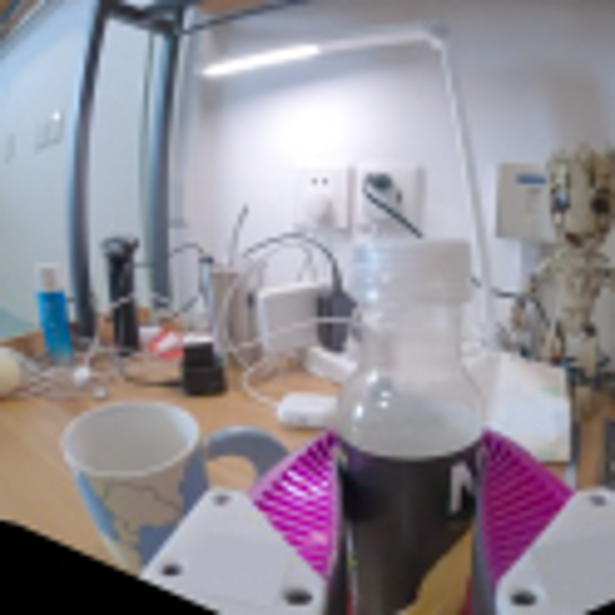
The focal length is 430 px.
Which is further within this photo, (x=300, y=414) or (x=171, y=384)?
(x=171, y=384)

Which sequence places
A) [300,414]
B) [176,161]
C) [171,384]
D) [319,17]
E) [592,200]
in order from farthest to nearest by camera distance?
[176,161], [319,17], [171,384], [300,414], [592,200]

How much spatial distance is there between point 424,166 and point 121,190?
0.586 meters

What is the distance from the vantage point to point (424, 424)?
10.6 cm

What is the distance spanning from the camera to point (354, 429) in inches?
4.49

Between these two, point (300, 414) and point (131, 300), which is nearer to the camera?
point (300, 414)

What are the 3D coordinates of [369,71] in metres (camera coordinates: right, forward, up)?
(0.072, 0.516, 0.314)

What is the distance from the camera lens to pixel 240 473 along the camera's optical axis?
32.3 cm

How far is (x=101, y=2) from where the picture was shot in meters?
0.468

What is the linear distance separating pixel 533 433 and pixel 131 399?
39.7 cm

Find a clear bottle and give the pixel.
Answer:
(409, 438)

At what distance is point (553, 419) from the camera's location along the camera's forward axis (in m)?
0.276

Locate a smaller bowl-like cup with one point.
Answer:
(136,468)

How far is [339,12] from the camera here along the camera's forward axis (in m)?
0.515

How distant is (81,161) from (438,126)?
0.494m

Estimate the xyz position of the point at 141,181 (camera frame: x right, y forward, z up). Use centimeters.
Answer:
(-31.5, 73.3, 21.7)

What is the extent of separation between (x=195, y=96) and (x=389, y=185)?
387 millimetres

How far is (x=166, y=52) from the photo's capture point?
632 millimetres

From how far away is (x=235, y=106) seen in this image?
24.67 inches
